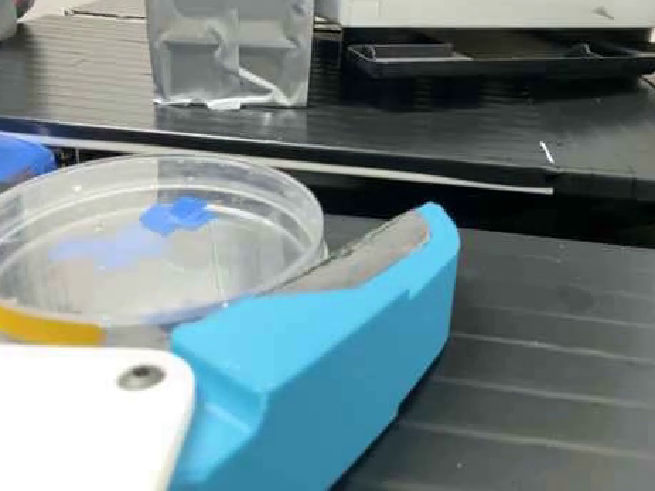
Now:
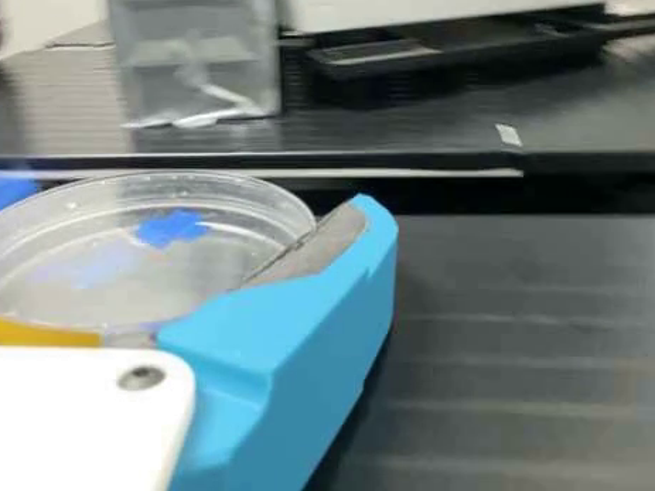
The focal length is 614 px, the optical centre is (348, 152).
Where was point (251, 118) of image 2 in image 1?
[278, 106]
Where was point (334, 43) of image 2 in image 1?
[372, 40]
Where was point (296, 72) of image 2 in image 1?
[330, 66]
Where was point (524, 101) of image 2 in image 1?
[560, 120]
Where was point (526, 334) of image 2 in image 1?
[575, 369]
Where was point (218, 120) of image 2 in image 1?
[244, 106]
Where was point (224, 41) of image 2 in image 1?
[261, 26]
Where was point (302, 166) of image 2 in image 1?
[329, 162]
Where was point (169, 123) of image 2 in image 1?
[194, 103]
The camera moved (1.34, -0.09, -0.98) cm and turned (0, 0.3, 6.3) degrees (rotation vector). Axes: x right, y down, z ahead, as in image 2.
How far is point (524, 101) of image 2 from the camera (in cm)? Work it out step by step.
Match in image 1: (560, 120)
Lens distortion: small
Corrected for the turn = (560, 120) rotated by (0, -0.3, -6.3) degrees = (552, 97)
Parallax in x = 552 - 524 = 28 px
Pixels from centre = 552 - 348 = 204 px
Depth = (focal length × move right - pixels from centre × move ahead) / parallax = (614 × 1.34 - 204 × (-0.98)) / 28 = (822.76 - (-199.92)) / 28 = 1022.68 / 28 = 36.5 cm
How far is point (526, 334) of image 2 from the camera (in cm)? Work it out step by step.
Match in image 1: (575, 369)
Lens distortion: small
Corrected for the turn = (575, 369) rotated by (0, -0.3, -6.3) degrees = (594, 343)
Parallax in x = 594 - 526 = 68 px
Pixels from centre = 594 - 348 = 246 px
Depth = (focal length × move right - pixels from centre × move ahead) / parallax = (614 × 1.34 - 246 × (-0.98)) / 68 = (822.76 - (-241.08)) / 68 = 1063.84 / 68 = 15.6 cm
